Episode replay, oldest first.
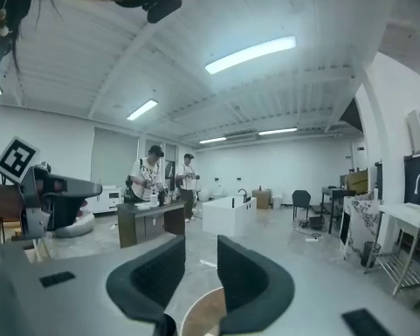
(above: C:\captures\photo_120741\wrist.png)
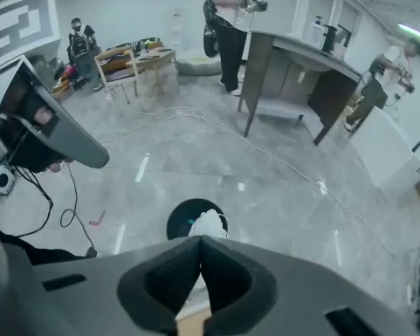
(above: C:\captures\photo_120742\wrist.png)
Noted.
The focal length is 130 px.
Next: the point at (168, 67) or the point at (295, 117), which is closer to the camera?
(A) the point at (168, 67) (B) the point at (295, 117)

(B) the point at (295, 117)

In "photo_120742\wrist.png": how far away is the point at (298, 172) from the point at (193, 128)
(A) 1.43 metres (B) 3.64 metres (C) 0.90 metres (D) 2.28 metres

(C) 0.90 metres

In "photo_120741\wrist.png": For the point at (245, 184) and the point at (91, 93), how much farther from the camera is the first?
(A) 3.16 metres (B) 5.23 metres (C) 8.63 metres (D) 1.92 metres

(A) 3.16 metres

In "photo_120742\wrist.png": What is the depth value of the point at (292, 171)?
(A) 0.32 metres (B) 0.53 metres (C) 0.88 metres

(C) 0.88 metres

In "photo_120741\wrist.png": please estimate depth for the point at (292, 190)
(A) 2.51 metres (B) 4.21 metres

(B) 4.21 metres

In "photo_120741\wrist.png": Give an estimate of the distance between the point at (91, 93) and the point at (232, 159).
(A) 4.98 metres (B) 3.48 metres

(A) 4.98 metres

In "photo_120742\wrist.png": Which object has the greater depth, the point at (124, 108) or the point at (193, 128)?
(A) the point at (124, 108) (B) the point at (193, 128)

(A) the point at (124, 108)

